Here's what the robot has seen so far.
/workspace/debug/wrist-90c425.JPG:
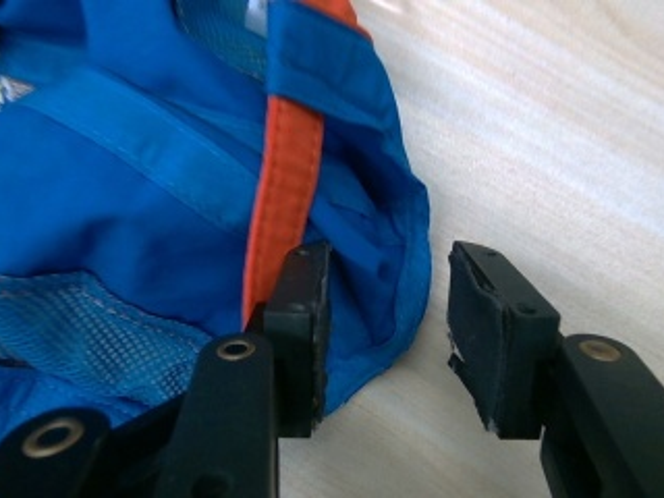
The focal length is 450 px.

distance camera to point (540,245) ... 0.123 meters
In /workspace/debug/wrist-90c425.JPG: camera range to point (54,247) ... 0.093 meters
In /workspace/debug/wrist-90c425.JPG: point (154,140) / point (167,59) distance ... 0.022 meters
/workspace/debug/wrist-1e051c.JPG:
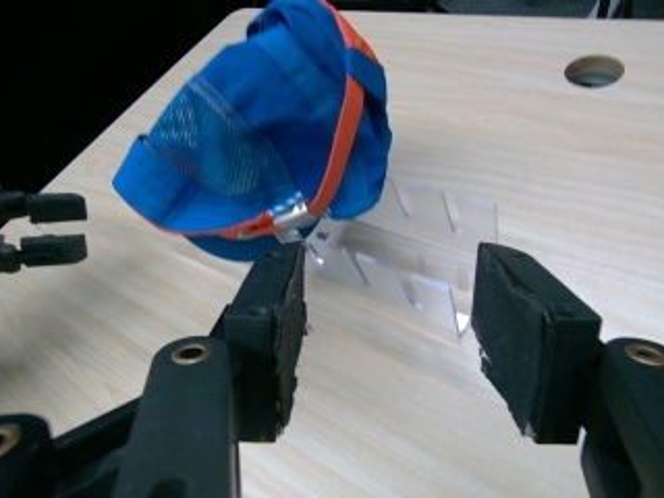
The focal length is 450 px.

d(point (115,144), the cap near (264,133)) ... 0.428 meters
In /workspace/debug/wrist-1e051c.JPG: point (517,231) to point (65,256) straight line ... 0.336 meters
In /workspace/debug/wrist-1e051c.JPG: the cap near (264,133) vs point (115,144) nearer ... The cap near (264,133)
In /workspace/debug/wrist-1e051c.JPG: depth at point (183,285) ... 0.410 meters
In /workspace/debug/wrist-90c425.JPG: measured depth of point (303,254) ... 0.088 meters
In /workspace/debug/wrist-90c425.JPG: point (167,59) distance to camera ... 0.101 meters
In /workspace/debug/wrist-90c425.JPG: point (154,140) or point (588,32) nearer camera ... Point (154,140)
